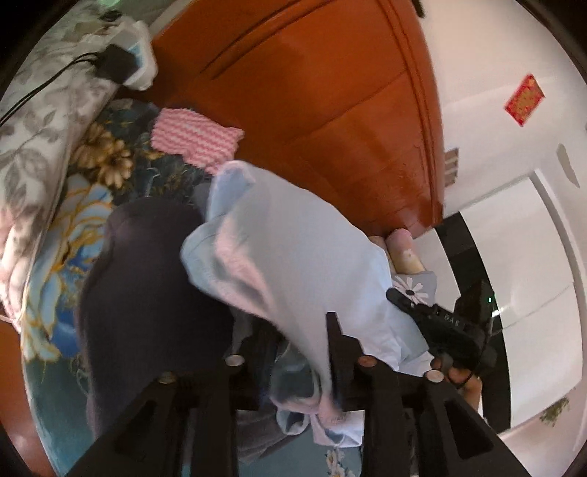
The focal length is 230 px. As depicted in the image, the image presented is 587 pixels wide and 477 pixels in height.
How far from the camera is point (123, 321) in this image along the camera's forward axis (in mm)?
86

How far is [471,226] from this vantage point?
1.50m

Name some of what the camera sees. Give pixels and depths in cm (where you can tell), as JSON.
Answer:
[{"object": "wooden headboard", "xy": [312, 91], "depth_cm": 38.8}, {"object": "pink-and-white striped cloth", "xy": [194, 139], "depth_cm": 35.4}, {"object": "light blue garment", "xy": [293, 249]}, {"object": "leaf-print pillow", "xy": [36, 128]}]

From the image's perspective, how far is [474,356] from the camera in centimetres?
17.7

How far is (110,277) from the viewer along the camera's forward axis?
3.83 inches

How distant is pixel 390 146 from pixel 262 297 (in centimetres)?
68.7

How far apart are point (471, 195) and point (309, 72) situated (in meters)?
1.75

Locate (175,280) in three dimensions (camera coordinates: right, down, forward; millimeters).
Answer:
(-72, 15, 118)

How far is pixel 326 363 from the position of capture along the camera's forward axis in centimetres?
8.6

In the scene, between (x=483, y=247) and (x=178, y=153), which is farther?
(x=483, y=247)

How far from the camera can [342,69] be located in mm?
346

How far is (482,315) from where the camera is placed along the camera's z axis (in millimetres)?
197

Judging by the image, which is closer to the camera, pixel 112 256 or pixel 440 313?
pixel 112 256

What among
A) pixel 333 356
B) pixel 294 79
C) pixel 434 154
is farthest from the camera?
pixel 434 154

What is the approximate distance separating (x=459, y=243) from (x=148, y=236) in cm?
205.9

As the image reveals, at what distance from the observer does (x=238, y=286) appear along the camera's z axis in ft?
0.32

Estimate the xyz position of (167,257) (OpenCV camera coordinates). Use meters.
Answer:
(-0.080, 0.001, 0.123)

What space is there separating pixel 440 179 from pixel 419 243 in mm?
954
